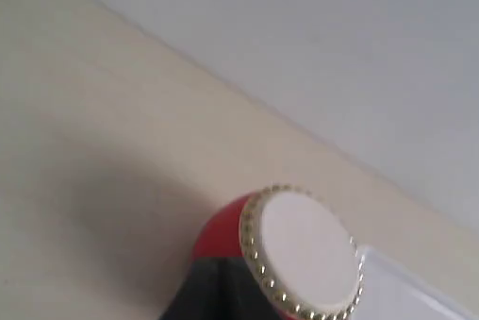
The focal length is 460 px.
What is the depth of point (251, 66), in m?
0.59
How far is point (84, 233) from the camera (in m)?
0.39
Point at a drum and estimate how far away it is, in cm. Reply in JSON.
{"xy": [298, 250], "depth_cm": 36.0}
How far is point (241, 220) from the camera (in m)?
0.36
